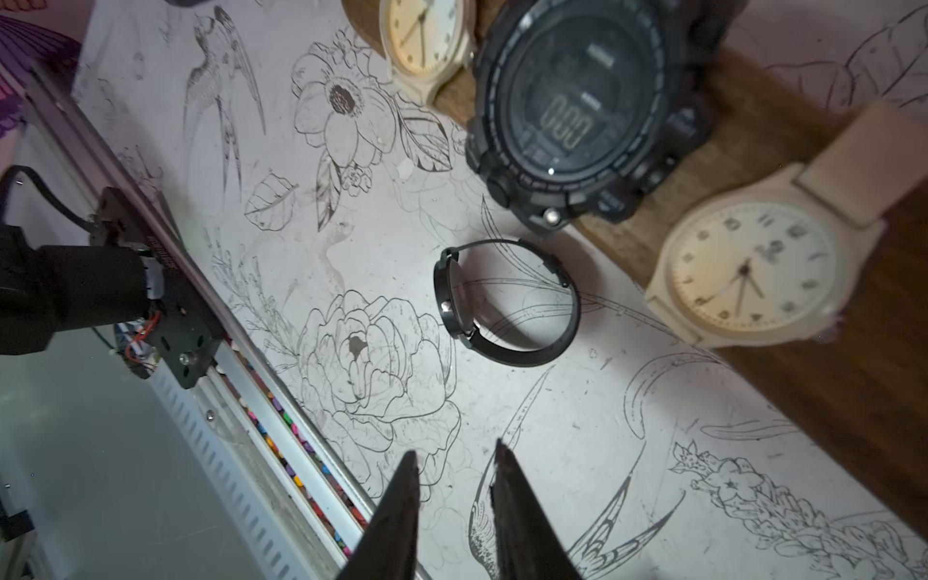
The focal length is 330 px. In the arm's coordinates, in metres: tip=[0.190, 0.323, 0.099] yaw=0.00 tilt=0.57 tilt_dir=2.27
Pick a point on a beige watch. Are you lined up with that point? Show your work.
Beige watch: at (424, 35)
Spot straight below the gripper: (521, 376)
Error right in the image: about -0.012 m
Error up in the image: about 0.118 m
Image right, in the arm's axes = (cos(yaw), sin(yaw)) = (cos(0.00), sin(0.00)) = (1.000, 0.000)
Image up, in the arm's axes = (-sin(yaw), cos(yaw)) = (0.000, 1.000)
Move = error right * image right + error up * image up = -0.012 * (1.000, 0.000) + 0.118 * (0.000, 1.000) = (-0.012, 0.118) m
New position = tip + move = (0.190, 0.323) + (-0.012, 0.118) = (0.178, 0.441) m
Length of the move = sqrt((-0.012)^2 + 0.118^2) = 0.119 m
Lined up (within 0.02 m)? 0.119 >= 0.02, so no
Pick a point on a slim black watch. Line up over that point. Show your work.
Slim black watch: at (501, 306)
Spot straight below the gripper: (521, 376)
Error right in the image: about -0.011 m
Error up in the image: about 0.035 m
Image right, in the arm's axes = (cos(yaw), sin(yaw)) = (cos(0.00), sin(0.00)) = (1.000, 0.000)
Image up, in the arm's axes = (-sin(yaw), cos(yaw)) = (0.000, 1.000)
Move = error right * image right + error up * image up = -0.011 * (1.000, 0.000) + 0.035 * (0.000, 1.000) = (-0.011, 0.035) m
New position = tip + move = (0.190, 0.323) + (-0.011, 0.035) = (0.179, 0.358) m
Length of the move = sqrt((-0.011)^2 + 0.035^2) = 0.037 m
Lined up to begin with (within 0.02 m)? 0.037 >= 0.02, so no
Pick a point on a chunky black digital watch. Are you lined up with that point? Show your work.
Chunky black digital watch: at (572, 106)
Spot straight below the gripper: (521, 376)
Error right in the image: about 0.030 m
Error up in the image: about 0.088 m
Image right, in the arm's axes = (cos(yaw), sin(yaw)) = (cos(0.00), sin(0.00)) = (1.000, 0.000)
Image up, in the arm's axes = (-sin(yaw), cos(yaw)) = (0.000, 1.000)
Move = error right * image right + error up * image up = 0.030 * (1.000, 0.000) + 0.088 * (0.000, 1.000) = (0.030, 0.088) m
New position = tip + move = (0.190, 0.323) + (0.030, 0.088) = (0.220, 0.411) m
Length of the move = sqrt(0.030^2 + 0.088^2) = 0.093 m
Lined up (within 0.02 m)? 0.093 >= 0.02, so no
